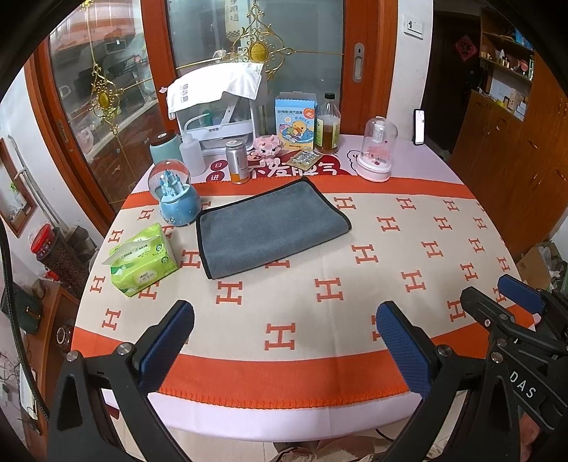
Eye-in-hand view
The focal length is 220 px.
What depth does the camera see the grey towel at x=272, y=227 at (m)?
0.449
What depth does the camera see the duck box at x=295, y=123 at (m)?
0.611
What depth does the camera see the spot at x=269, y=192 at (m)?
0.521
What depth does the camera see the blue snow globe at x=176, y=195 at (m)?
0.434
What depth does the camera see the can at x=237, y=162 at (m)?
0.521
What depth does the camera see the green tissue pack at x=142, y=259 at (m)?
0.348
